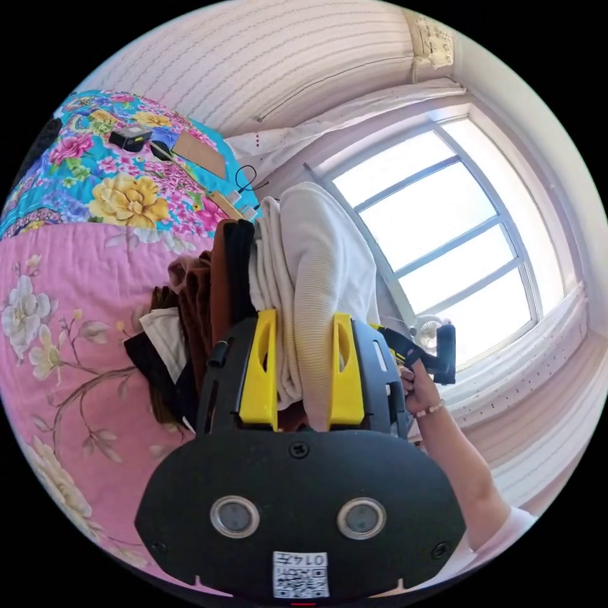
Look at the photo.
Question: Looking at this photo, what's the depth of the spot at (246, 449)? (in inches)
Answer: Somewhere near 1.8 in.

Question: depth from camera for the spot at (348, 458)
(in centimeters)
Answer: 4.3 cm, roughly.

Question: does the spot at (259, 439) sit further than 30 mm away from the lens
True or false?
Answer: true

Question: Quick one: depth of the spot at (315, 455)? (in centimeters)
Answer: Its depth is about 4.4 cm.

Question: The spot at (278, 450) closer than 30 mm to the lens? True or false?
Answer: false

